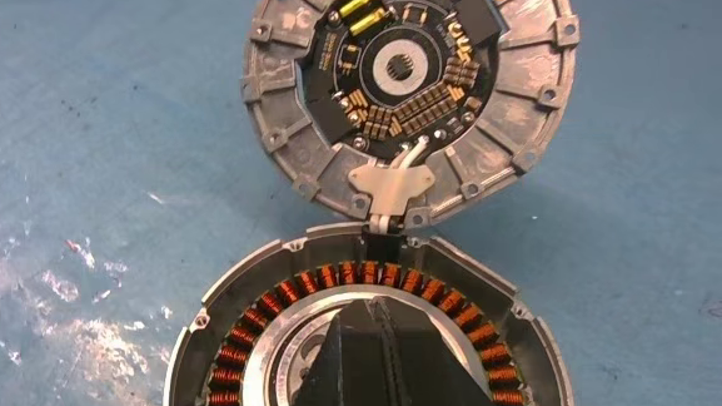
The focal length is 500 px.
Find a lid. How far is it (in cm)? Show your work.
Location: (406, 84)
Edge pixels: (243, 95), (568, 95)
Apparent size = 568 − 243 = 325 px
Actual size ≈ 9.1 cm
Depth = focal length × actual size ÷ apparent size = 500 × 9.1 ÷ 325 = 14.0 cm
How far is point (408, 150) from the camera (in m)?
0.144
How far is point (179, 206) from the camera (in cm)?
19.9
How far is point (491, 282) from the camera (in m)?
0.132
